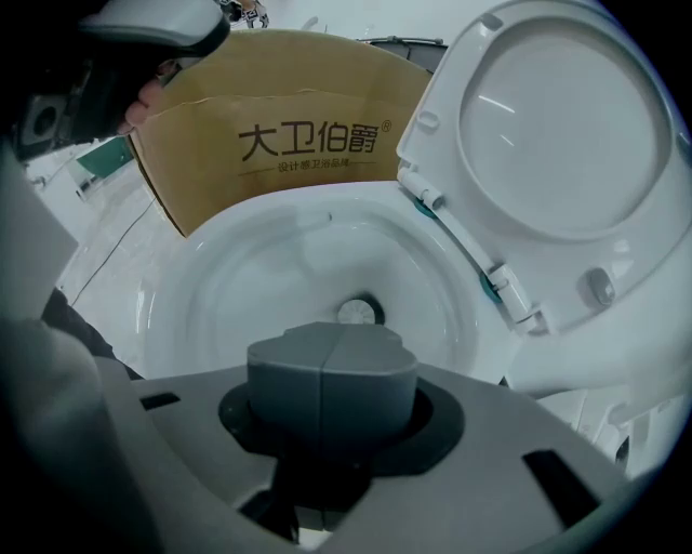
- point column 227, row 261 depth: 0.188 metres
- farther from viewpoint point column 336, row 207 vs point column 382, row 313: Point column 382, row 313
- point column 207, row 189 camera range: 0.285 metres
